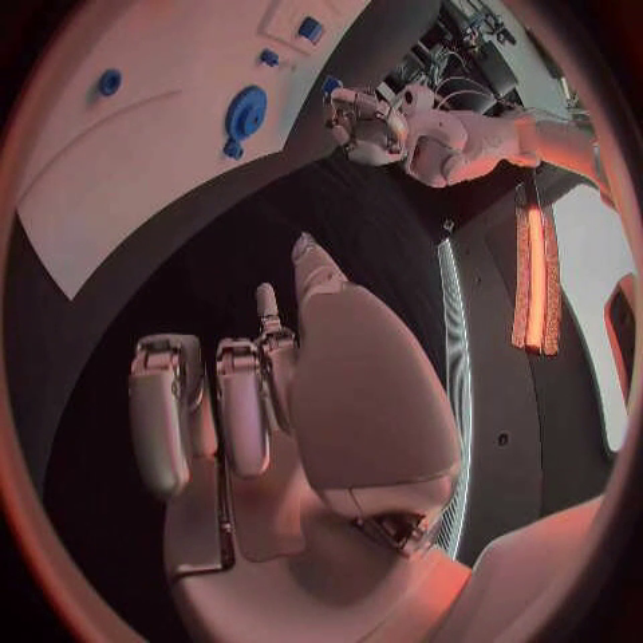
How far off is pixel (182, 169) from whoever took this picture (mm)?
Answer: 144 millimetres.
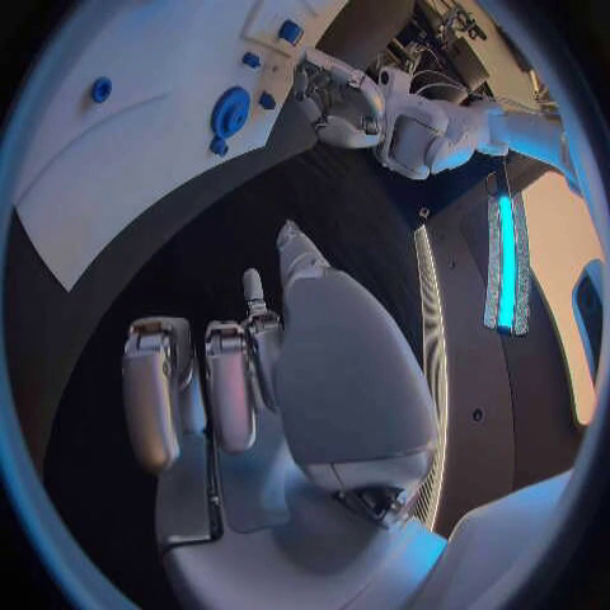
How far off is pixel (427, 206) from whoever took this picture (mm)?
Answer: 2042 millimetres.
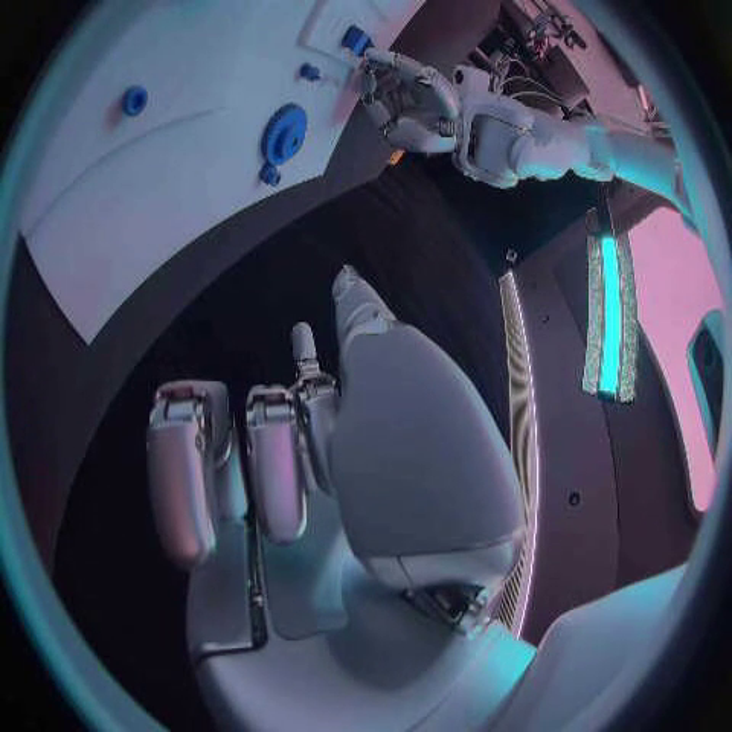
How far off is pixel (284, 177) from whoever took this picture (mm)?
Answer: 234 millimetres.
